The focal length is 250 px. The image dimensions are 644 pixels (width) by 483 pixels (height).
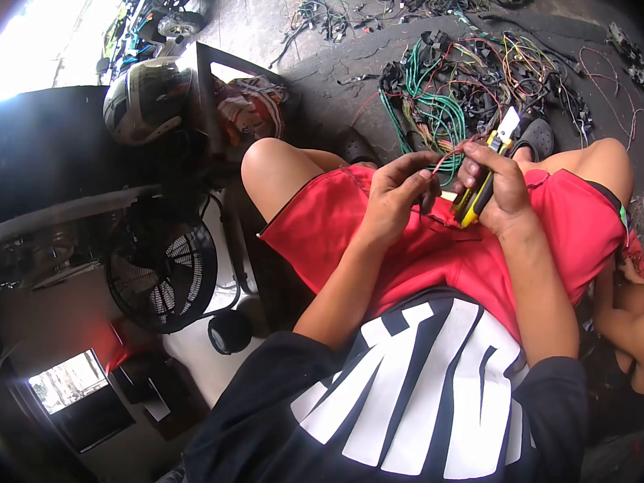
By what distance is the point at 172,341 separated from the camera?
1861 millimetres

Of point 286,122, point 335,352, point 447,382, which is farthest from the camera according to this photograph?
point 286,122

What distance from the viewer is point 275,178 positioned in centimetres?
34.7

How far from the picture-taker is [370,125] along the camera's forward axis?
79.6cm

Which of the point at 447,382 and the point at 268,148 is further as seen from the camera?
the point at 268,148

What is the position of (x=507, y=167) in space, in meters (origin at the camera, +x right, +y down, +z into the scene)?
(0.187, -0.075, 0.191)

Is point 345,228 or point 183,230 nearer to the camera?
point 345,228

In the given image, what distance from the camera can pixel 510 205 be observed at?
0.667 feet

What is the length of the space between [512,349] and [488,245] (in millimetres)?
152

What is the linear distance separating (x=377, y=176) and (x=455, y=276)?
5.96 inches

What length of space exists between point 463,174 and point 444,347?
198 mm

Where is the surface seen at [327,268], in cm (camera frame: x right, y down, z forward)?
(0.8, 3.8, 34.4)

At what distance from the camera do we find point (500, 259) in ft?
0.905

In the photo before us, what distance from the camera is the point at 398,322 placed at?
0.289m

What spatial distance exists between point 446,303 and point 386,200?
14.1cm

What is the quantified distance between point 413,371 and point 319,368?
0.125m

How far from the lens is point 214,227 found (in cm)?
112.1

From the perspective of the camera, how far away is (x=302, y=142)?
0.948m

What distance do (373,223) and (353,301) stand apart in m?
0.101

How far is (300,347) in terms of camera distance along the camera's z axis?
317 mm

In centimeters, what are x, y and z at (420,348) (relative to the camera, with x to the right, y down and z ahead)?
(9.9, 10.7, 22.0)

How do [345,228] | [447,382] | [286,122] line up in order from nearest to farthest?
1. [447,382]
2. [345,228]
3. [286,122]

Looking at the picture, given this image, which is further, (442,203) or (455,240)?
(442,203)
